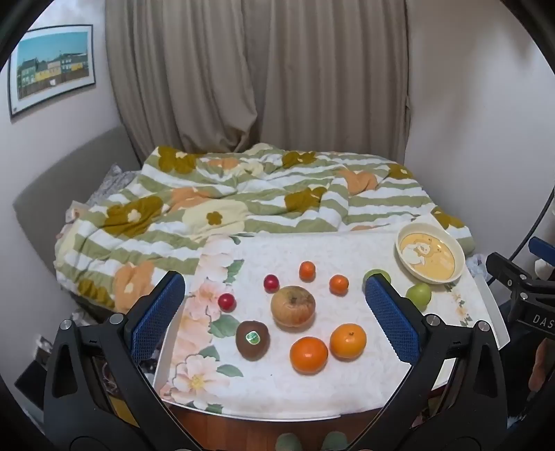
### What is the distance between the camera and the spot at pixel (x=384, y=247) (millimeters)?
462 millimeters.

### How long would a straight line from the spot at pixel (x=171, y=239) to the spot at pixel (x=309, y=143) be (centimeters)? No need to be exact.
117 centimeters.

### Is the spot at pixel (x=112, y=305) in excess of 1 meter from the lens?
No.

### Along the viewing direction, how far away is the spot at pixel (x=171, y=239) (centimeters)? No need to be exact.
78 centimeters.

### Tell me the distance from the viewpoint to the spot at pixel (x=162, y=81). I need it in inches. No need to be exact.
44 inches.

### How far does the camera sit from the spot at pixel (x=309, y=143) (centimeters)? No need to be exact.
151 centimeters.

